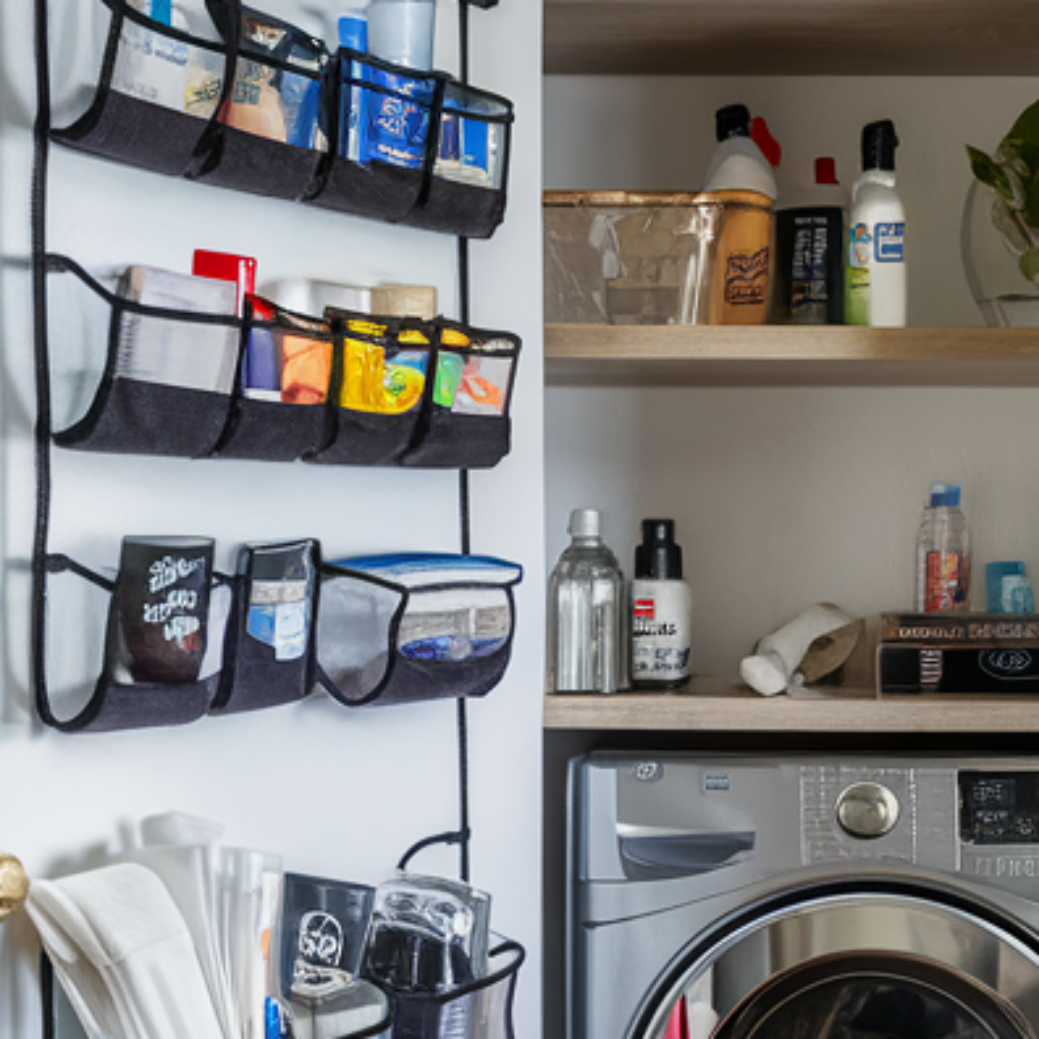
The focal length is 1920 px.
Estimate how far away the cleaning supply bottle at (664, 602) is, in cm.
232.2
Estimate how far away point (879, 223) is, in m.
2.277
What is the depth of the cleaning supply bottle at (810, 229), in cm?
238.7
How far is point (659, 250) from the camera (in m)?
2.275
